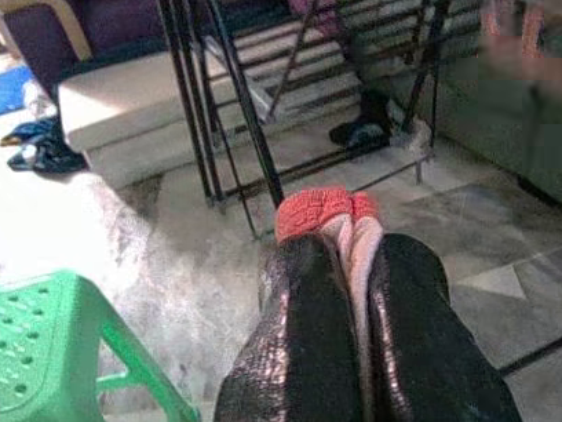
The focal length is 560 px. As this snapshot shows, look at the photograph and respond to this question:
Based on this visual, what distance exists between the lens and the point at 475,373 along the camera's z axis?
0.207 feet

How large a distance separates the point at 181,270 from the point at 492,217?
2.205 feet

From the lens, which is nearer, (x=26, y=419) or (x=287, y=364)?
(x=287, y=364)

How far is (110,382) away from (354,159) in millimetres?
812

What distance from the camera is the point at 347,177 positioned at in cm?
136.6

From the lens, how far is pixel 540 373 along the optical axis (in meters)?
0.869

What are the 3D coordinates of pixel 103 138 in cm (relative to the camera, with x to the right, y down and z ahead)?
(-43.4, -17.7, 141.9)

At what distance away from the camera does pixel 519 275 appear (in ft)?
3.405

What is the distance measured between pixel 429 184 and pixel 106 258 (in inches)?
29.72

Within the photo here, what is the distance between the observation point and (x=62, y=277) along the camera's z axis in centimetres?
67.0

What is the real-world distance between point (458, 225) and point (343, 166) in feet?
1.142

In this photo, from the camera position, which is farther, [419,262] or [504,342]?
[504,342]

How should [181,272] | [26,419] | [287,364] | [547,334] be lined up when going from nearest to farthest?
[287,364] → [26,419] → [547,334] → [181,272]

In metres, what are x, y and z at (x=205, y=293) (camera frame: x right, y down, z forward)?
(-0.149, 0.167, 1.139)

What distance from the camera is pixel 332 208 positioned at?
9.5 centimetres

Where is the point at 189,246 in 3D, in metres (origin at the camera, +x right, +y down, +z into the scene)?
(-0.201, 0.080, 1.262)

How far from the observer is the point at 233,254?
1217 millimetres

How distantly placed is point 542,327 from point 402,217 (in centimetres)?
38.7

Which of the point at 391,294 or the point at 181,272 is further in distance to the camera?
the point at 181,272

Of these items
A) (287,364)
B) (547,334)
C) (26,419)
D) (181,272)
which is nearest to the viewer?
(287,364)

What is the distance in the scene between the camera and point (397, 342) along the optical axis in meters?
0.065

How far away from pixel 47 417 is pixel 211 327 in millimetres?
543

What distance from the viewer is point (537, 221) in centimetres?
114.1
